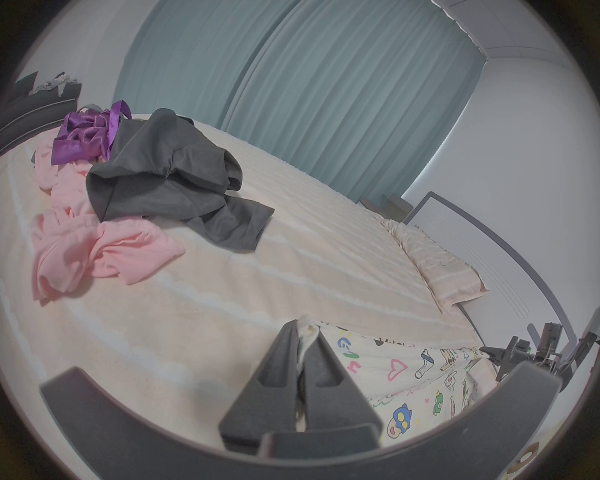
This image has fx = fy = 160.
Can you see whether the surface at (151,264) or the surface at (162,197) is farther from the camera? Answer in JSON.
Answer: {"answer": "surface at (162,197)"}
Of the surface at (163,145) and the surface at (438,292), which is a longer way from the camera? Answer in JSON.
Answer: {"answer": "surface at (438,292)"}
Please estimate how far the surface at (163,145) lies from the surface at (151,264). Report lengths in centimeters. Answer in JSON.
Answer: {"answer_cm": 18.7}
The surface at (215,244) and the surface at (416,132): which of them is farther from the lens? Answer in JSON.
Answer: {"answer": "surface at (416,132)"}
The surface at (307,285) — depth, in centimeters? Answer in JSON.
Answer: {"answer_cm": 23.7}
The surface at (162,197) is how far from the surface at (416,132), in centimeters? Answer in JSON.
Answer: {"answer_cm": 179.8}
